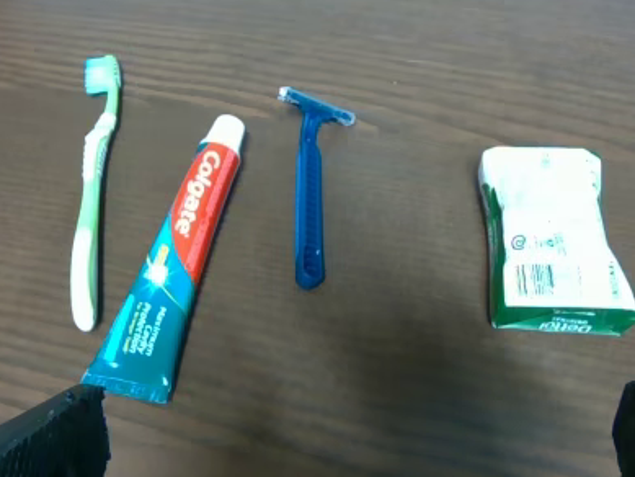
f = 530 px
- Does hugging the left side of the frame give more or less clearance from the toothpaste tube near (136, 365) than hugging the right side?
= less
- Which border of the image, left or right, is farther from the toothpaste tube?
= right
